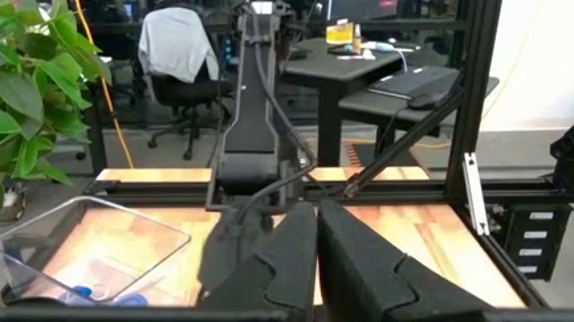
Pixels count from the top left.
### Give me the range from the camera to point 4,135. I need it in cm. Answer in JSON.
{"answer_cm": 29.5}

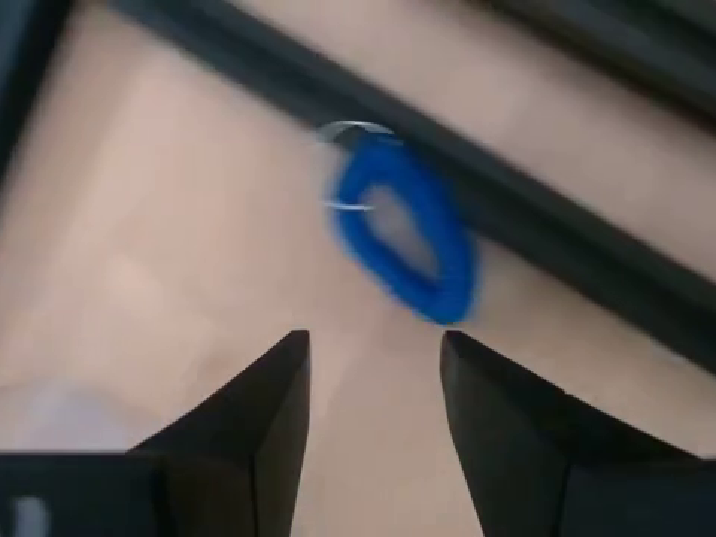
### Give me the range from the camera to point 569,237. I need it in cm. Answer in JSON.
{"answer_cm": 12.9}

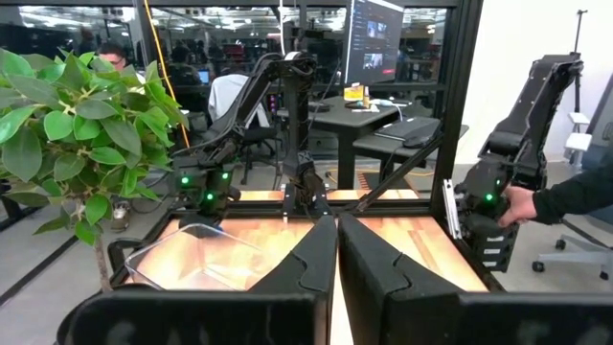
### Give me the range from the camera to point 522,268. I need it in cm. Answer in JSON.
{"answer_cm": 184.5}

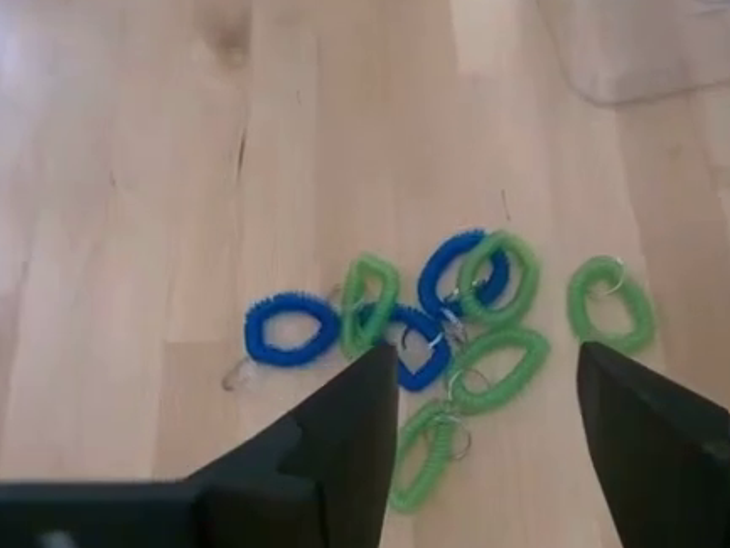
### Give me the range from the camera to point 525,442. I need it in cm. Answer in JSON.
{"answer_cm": 27.7}

